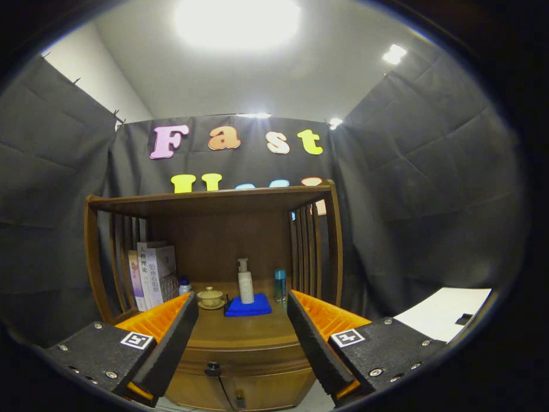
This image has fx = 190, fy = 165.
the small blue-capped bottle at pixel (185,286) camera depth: 0.50 meters
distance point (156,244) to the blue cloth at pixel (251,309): 0.38 meters
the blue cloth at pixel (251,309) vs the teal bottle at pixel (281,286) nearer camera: the blue cloth
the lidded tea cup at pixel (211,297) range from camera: 0.50 meters
